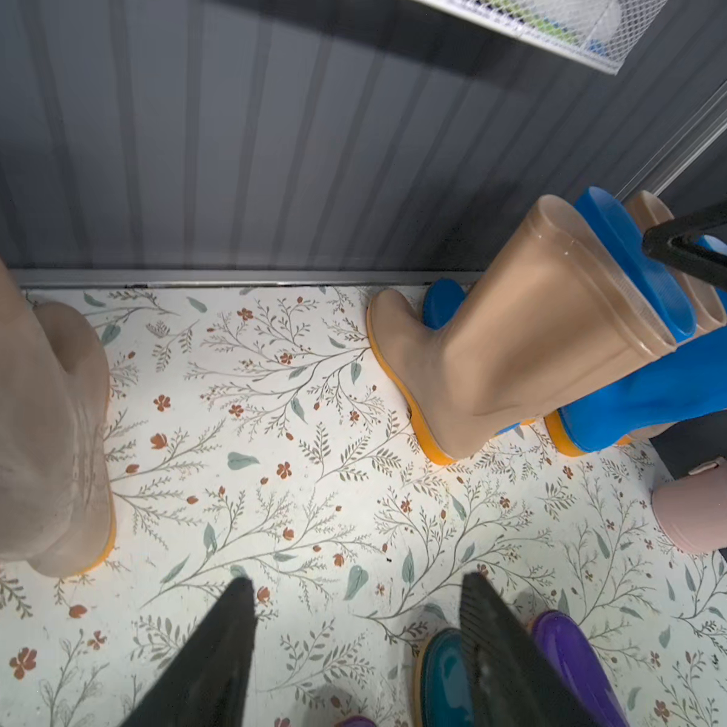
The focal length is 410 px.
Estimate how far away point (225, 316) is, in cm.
49.8
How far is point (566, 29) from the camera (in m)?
0.305
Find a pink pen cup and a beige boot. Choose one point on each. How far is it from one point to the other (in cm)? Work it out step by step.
Pink pen cup: at (704, 513), depth: about 52.9 cm
Beige boot: at (555, 326), depth: about 35.8 cm
Offset across the image: about 35.1 cm
Depth offset = 52.9 - 35.8 = 17.1 cm
Straight-line distance = sqrt(offset across the image^2 + depth offset^2) = sqrt(35.1^2 + 17.1^2) = 39.0 cm
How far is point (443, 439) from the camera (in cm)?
46.8
